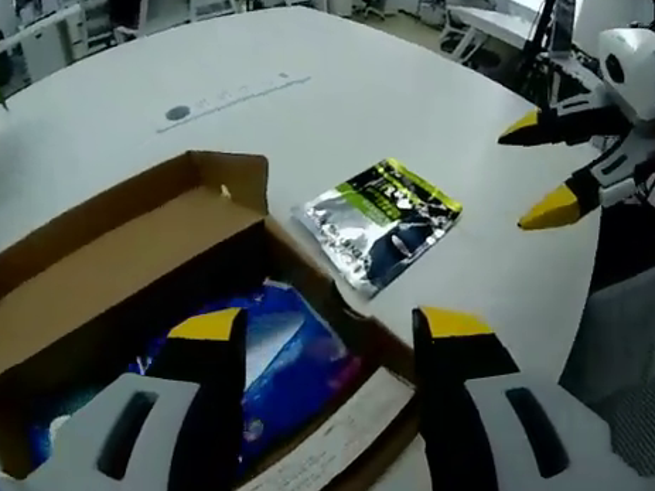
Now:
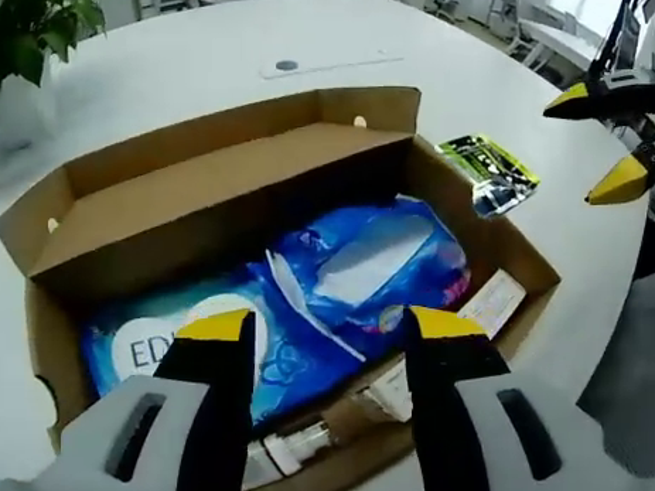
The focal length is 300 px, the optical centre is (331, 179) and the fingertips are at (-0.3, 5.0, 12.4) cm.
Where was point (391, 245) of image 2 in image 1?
[256, 345]
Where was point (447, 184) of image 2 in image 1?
[312, 272]
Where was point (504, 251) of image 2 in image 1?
[384, 348]
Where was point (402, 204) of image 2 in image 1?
[270, 292]
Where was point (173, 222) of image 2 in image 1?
[71, 333]
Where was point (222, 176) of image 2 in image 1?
[108, 273]
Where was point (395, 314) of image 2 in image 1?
[257, 425]
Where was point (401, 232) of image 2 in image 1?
[265, 330]
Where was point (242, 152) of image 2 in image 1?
[133, 233]
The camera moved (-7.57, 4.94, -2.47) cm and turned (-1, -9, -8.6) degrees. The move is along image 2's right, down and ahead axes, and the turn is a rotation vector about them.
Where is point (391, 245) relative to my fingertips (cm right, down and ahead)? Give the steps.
Match in image 1: (256, 345)
Lens distortion: too large to triangulate
Depth by eye ≈ 18.6 cm
Right of the camera = (x − centre x) × depth ÷ focal length = (391 − 331) × 18.6 ÷ 300 = 3.7 cm
Down from the camera = (y − centre y) × depth ÷ focal length = (245 − 179) × 18.6 ÷ 300 = 4.1 cm
Offset = (right, down, depth) − fingertips = (3.7, 4.1, 18.6) − (-0.3, 5.0, 12.4) = (4.0, -0.9, 6.2) cm
Is that point where the fingertips would close? no
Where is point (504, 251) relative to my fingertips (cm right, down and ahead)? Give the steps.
Match in image 1: (384, 348)
Lens distortion: too large to triangulate
Depth by eye ≈ 17.0 cm
Right of the camera ≈ 11.4 cm
Down from the camera ≈ 4.7 cm
Offset = (right, down, depth) − fingertips = (11.4, 4.7, 17.0) − (-0.3, 5.0, 12.4) = (11.7, -0.3, 4.6) cm
Is that point where the fingertips would close? no
